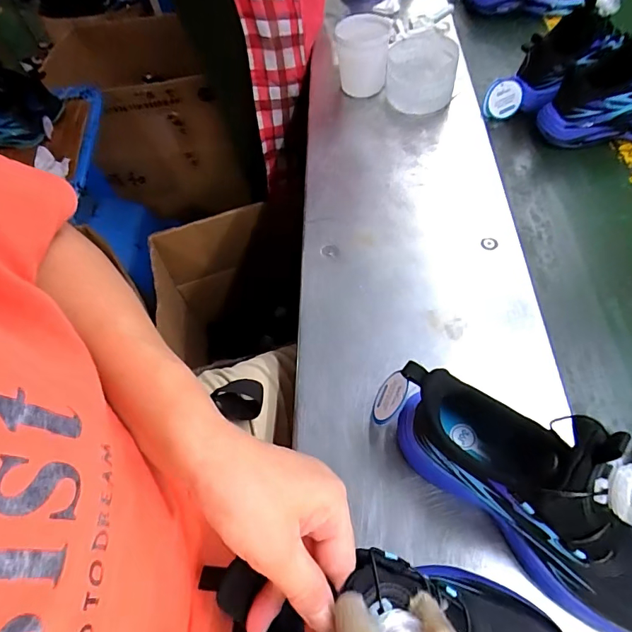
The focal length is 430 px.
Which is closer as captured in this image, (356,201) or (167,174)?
(356,201)

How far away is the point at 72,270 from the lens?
0.858 ft

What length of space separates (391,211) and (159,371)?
360 millimetres

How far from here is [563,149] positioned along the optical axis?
0.567 m

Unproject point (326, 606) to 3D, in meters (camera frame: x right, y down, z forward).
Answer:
(0.005, 0.147, 0.217)

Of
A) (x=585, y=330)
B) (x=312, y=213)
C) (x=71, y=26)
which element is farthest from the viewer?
(x=71, y=26)

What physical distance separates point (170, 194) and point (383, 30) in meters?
0.924

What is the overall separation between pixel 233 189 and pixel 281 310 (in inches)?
18.69

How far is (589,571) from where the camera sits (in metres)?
0.259

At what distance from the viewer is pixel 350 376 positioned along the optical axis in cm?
39.8

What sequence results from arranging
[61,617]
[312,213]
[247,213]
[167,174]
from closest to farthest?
1. [61,617]
2. [312,213]
3. [247,213]
4. [167,174]

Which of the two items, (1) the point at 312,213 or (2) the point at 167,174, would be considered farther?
(2) the point at 167,174

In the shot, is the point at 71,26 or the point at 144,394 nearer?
the point at 144,394

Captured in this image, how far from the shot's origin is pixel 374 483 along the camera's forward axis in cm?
34.8

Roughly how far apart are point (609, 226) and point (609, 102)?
156 millimetres

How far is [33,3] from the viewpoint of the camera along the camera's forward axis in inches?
57.45

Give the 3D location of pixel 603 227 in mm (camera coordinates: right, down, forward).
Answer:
(334, -103, 496)

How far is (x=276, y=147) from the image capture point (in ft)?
2.616

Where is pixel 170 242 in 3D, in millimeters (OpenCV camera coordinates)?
(-291, -147, 852)

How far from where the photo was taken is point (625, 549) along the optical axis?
0.257m

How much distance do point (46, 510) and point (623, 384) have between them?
454mm

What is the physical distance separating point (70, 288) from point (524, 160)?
0.560 meters

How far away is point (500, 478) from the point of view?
26.6 cm
